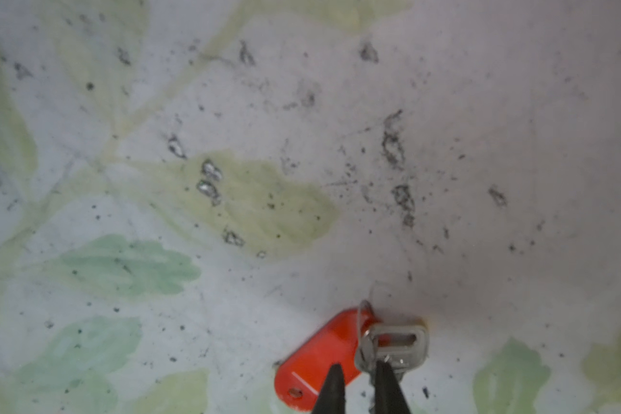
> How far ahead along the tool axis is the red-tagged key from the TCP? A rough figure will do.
15 millimetres
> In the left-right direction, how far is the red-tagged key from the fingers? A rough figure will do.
8 millimetres to the left
